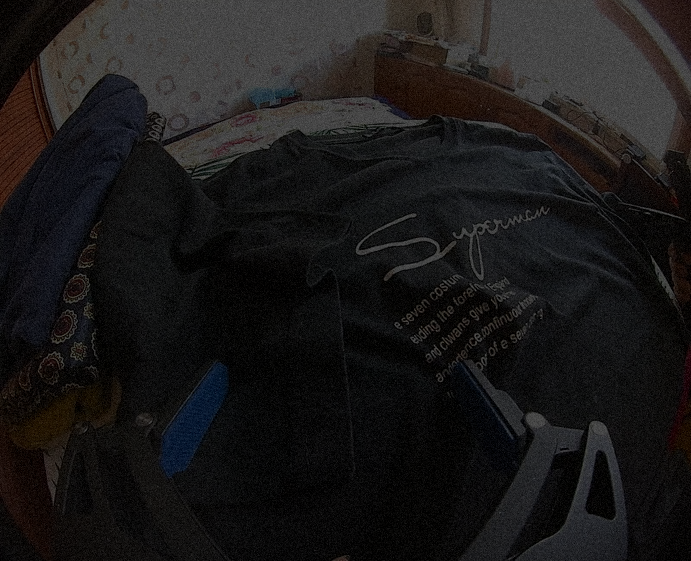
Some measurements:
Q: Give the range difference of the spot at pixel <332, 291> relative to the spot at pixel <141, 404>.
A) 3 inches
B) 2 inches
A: B
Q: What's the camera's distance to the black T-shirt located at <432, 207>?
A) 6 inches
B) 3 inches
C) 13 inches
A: A
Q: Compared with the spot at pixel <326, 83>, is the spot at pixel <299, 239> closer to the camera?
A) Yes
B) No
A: A
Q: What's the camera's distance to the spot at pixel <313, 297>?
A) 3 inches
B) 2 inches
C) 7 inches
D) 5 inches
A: D
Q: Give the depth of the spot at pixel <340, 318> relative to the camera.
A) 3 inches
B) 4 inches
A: B
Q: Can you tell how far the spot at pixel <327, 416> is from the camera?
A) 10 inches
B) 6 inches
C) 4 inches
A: C
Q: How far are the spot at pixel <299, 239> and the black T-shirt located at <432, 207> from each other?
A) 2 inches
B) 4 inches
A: B
